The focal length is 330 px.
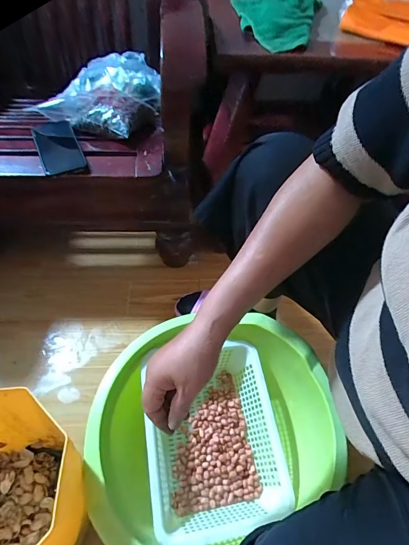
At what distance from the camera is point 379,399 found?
287 millimetres

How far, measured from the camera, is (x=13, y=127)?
75.2 centimetres

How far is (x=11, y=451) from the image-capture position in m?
0.523

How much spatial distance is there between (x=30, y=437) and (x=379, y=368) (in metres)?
0.530

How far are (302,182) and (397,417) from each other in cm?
23.2

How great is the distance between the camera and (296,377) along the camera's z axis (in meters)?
0.600

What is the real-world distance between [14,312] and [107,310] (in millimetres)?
221

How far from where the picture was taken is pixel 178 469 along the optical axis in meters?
0.568

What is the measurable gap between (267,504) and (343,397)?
30.7 centimetres

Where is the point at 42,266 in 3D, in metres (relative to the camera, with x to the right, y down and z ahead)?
(-0.439, -0.014, 0.912)

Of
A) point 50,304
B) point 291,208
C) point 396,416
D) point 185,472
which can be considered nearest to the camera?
point 396,416

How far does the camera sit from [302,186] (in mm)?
345

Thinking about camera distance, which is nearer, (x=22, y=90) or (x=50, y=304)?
(x=50, y=304)

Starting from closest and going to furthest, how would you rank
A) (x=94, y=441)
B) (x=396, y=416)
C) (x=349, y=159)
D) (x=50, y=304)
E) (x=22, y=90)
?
(x=396, y=416), (x=349, y=159), (x=94, y=441), (x=50, y=304), (x=22, y=90)

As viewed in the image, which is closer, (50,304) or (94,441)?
(94,441)

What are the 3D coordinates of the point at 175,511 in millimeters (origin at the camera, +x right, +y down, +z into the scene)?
(-47, 392, 537)

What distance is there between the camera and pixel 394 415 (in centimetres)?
27.1

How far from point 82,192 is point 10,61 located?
56.2 cm

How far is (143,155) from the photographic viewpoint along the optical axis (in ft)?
2.264

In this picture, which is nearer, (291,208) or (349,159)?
(349,159)

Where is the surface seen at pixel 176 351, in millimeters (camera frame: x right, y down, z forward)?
(-30, 85, 357)

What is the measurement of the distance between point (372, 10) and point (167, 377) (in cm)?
72.5

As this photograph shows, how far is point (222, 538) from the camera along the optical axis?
18.44 inches
